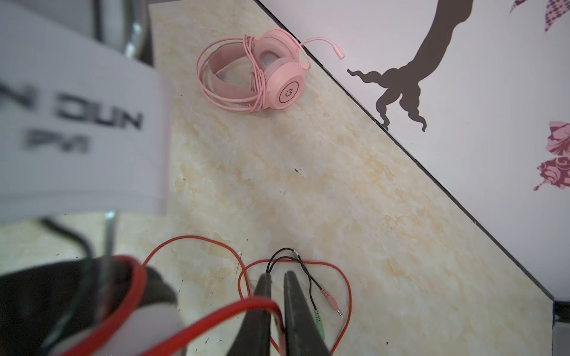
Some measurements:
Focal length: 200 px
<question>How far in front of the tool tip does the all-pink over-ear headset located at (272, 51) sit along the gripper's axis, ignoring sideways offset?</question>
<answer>42 centimeters</answer>
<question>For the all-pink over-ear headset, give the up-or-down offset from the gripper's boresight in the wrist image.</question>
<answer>11 centimeters up</answer>
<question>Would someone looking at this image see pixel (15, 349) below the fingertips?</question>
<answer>yes</answer>
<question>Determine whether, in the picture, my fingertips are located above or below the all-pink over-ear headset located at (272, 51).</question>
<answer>below</answer>
